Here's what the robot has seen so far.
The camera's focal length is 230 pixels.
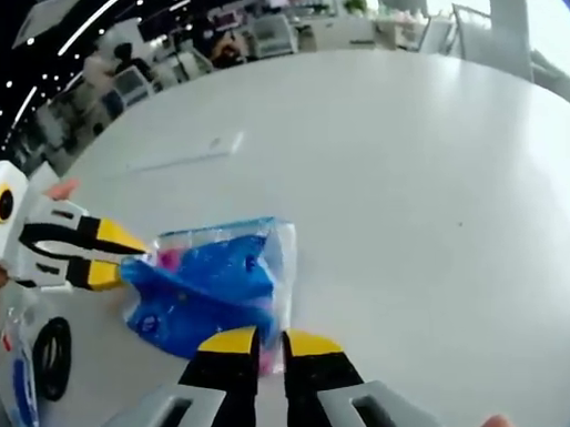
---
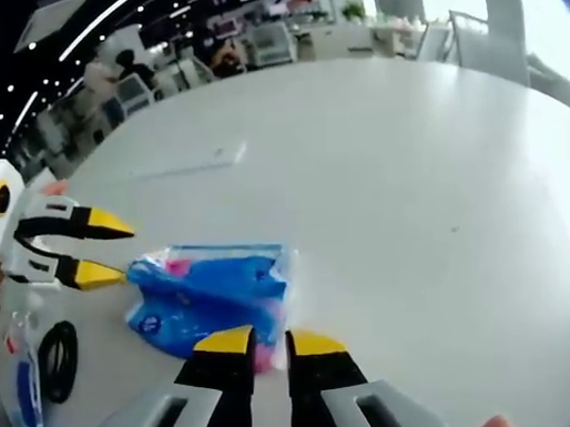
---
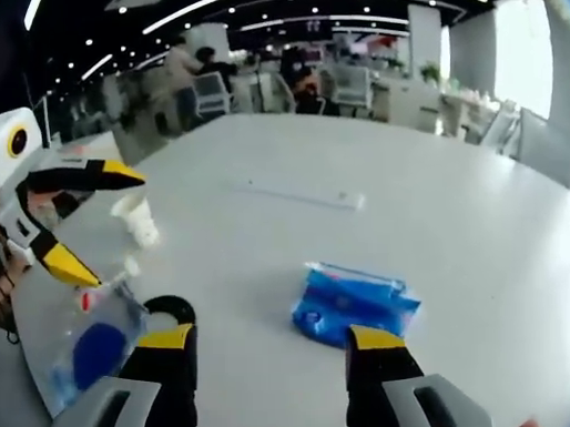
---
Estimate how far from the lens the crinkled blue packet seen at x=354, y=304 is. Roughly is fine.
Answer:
That's 24cm.
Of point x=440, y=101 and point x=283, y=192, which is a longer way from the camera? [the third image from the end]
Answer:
point x=440, y=101
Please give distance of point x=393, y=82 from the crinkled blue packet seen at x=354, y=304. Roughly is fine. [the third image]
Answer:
It comes to 297cm.
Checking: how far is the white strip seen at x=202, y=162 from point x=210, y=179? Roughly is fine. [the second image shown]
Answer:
Roughly 6cm.
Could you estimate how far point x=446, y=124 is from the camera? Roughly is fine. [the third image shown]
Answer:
It's 250cm away.
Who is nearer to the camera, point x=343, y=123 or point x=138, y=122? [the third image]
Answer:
Looks like point x=343, y=123.
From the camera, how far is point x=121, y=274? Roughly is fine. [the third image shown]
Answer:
I'd estimate 27cm.
